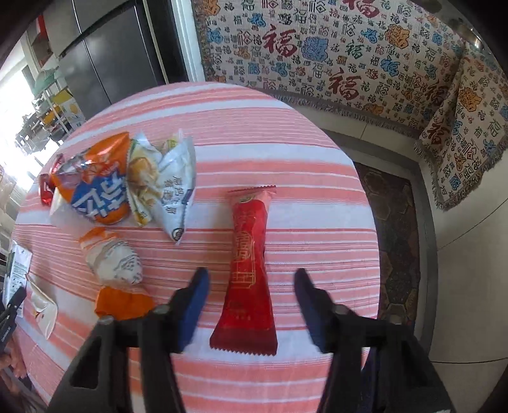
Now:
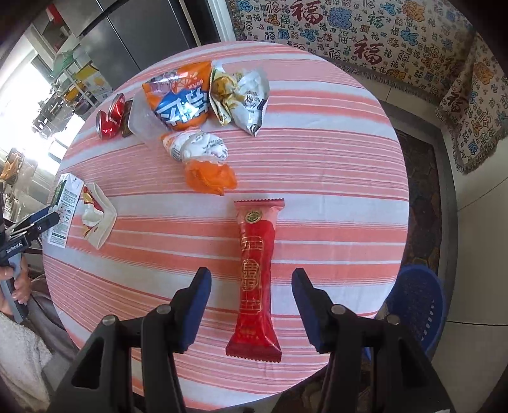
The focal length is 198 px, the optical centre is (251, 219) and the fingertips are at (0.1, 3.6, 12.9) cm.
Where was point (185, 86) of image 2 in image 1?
[97, 174]
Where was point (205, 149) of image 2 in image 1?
[116, 271]
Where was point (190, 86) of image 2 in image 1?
[104, 173]
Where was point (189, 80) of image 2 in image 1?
[100, 166]
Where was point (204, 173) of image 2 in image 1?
[116, 304]
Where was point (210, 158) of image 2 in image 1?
[122, 285]
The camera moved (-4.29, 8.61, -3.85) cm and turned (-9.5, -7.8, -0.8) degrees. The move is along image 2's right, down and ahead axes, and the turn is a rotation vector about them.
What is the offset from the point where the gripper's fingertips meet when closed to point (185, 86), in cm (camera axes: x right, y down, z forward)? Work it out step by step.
Match in image 1: (97, 174)
Lens distortion: too large to triangulate
Depth ≈ 17.6 cm
Right of the camera ≈ -7.4 cm
Down from the camera ≈ -14.9 cm
From the fingertips = (right, down, depth) - fingertips = (-7.4, -14.9, 17.6) - (0.1, 3.6, 12.9) = (-7.5, -18.5, 4.7) cm
Between the fingers? no
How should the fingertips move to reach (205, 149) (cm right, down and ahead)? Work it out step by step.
Match in image 1: (116, 271)
Lens distortion: too large to triangulate
Depth ≈ 17.4 cm
Right of the camera ≈ -4.3 cm
Down from the camera ≈ -6.5 cm
From the fingertips = (right, down, depth) - fingertips = (-4.3, -6.5, 17.4) - (0.1, 3.6, 12.9) = (-4.4, -10.1, 4.5) cm
Between the fingers? no
